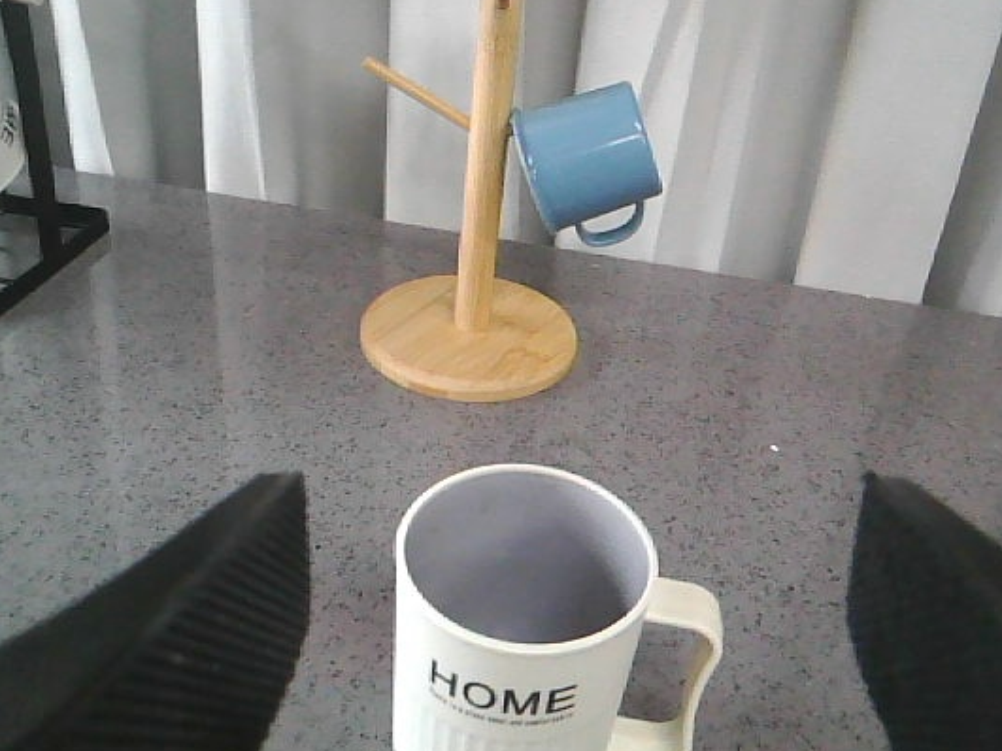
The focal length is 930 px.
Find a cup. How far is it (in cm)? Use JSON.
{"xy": [531, 585], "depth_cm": 35.1}
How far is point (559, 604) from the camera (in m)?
0.349
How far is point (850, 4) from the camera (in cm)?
62.8
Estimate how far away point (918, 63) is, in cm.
61.3
